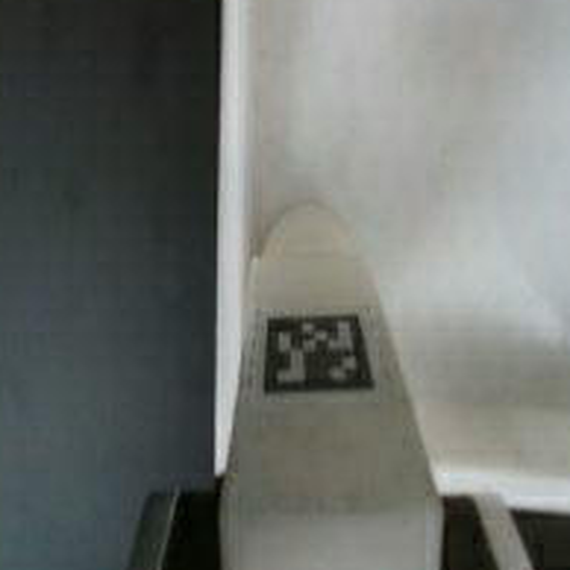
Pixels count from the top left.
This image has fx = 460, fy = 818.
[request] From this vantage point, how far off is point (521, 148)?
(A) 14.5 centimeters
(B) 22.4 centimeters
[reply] A
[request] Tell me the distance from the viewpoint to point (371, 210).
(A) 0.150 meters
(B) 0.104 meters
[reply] A
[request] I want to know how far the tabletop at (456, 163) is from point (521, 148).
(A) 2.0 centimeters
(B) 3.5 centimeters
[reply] A
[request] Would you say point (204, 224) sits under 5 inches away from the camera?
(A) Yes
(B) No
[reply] B
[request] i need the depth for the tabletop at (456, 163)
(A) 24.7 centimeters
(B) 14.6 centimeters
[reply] B
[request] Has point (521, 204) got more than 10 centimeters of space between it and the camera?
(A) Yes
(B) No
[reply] A
